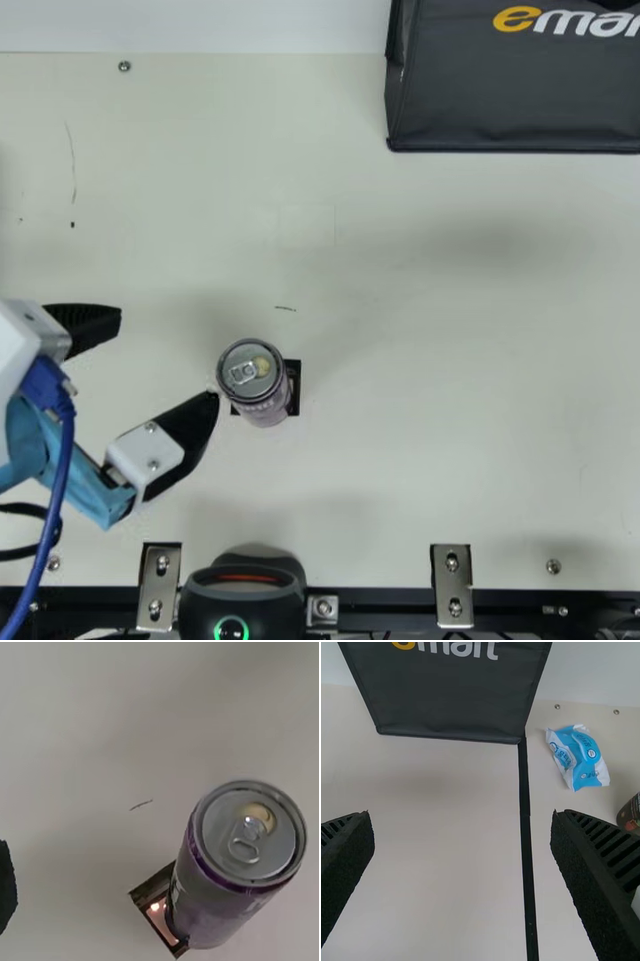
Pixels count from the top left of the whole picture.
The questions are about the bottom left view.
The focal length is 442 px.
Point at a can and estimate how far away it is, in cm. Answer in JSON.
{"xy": [236, 864], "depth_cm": 19.5}
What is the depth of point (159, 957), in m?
0.312
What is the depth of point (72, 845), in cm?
33.9
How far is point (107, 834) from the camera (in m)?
0.347
